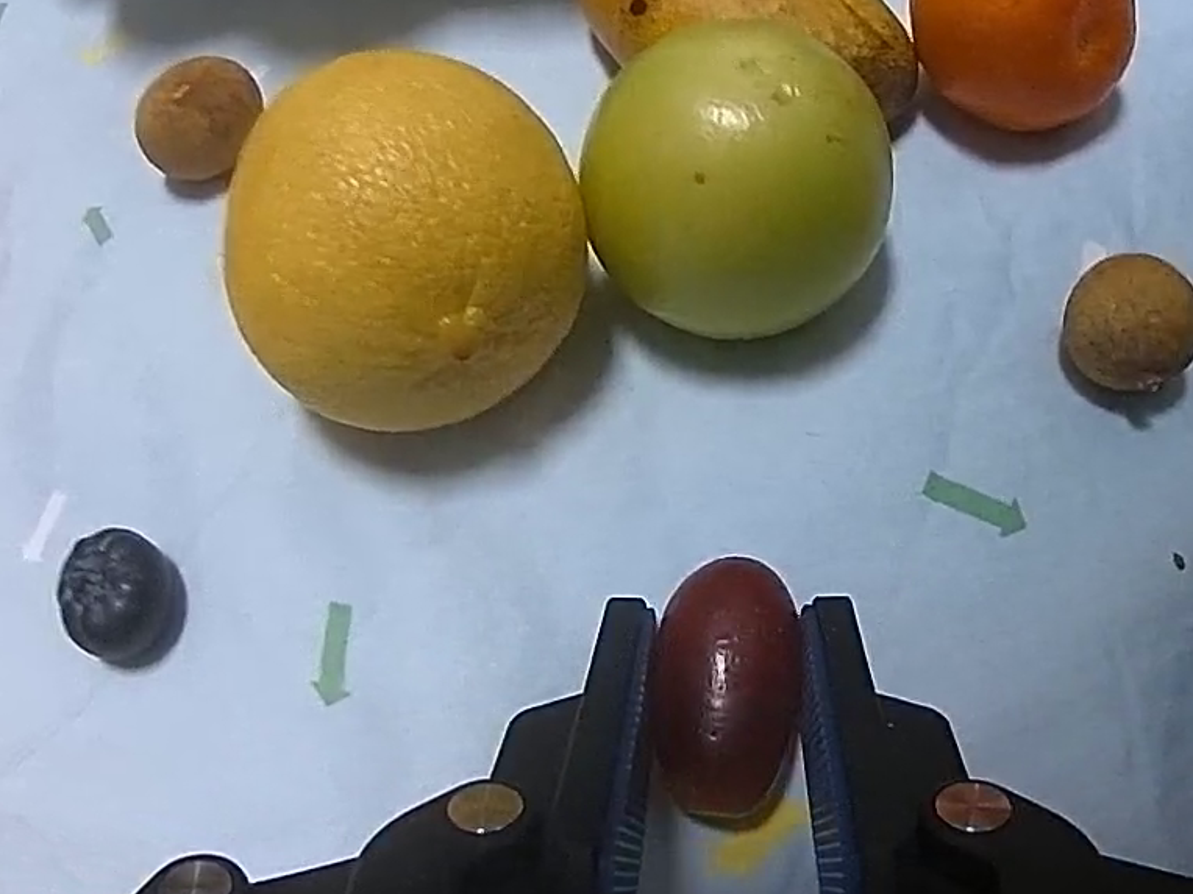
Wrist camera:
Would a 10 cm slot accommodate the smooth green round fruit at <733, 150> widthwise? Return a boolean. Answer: true
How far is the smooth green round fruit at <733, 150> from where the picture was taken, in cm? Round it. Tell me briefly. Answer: The smooth green round fruit at <733, 150> is at a depth of 12 cm.
